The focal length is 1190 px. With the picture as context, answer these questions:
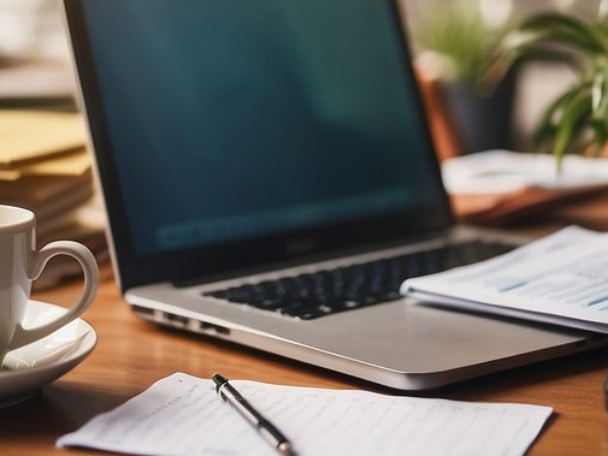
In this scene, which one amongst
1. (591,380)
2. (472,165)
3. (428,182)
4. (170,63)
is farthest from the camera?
(472,165)

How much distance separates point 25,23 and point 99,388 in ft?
10.4

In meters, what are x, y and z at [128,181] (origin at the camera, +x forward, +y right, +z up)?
(0.86, -0.13, 0.03)

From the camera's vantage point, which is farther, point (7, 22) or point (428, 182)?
point (7, 22)

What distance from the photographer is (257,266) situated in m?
0.94

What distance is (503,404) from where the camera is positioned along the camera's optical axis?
0.66m

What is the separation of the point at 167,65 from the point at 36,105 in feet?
2.18

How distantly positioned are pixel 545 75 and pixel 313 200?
256 cm

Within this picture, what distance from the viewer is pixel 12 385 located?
2.00 ft

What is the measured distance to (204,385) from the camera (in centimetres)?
69

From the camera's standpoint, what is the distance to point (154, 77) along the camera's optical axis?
90 cm

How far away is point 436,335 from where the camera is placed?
75cm

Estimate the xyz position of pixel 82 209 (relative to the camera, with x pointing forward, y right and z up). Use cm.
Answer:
(105, -20, 2)

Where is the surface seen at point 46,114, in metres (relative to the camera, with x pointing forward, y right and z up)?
(1.28, -0.28, 0.12)

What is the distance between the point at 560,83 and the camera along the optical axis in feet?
11.1

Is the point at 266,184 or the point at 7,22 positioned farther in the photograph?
the point at 7,22

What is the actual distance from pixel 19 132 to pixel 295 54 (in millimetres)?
258

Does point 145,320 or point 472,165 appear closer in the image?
point 145,320

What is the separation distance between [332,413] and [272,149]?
14.8 inches

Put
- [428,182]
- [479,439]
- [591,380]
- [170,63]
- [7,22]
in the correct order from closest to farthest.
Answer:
[479,439], [591,380], [170,63], [428,182], [7,22]

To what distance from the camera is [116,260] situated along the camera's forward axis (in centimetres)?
84

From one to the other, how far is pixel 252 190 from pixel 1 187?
0.20 metres

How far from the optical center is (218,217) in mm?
919
